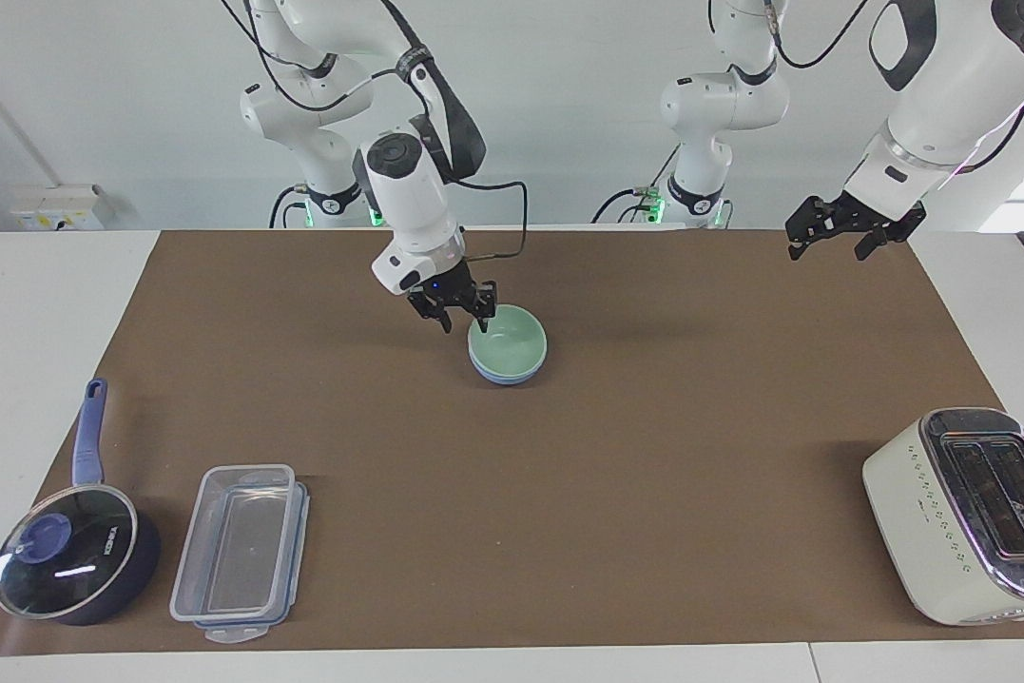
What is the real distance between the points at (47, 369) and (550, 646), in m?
0.966
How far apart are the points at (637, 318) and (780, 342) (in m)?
0.264
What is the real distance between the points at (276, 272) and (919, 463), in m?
1.136
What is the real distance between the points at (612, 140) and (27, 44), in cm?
159.0
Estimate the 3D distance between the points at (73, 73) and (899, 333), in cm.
209.0
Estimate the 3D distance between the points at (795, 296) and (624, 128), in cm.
86.9
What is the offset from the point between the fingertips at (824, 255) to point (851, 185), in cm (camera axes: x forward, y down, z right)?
-18.5, -4.3, -7.0
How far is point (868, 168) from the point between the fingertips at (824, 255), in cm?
20.8
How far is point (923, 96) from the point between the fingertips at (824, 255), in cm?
26.3
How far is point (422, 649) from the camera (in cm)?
77.9
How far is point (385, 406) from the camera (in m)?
0.992
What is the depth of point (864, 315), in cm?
113.4
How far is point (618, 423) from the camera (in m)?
0.984
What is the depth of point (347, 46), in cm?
78.6
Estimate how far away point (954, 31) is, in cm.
51.9
